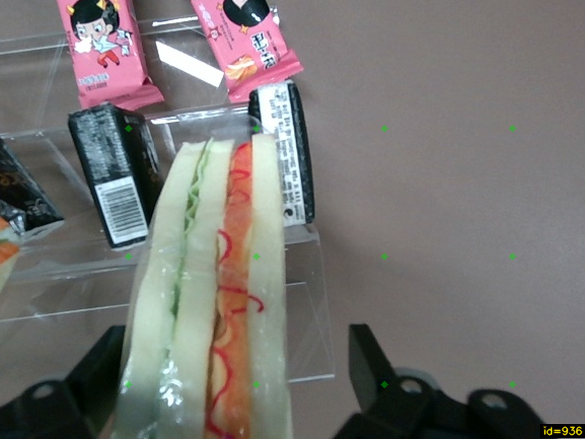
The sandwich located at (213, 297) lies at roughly 0.135 m from the camera.
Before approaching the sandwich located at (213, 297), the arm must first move 0.009 m to the left and 0.021 m up.
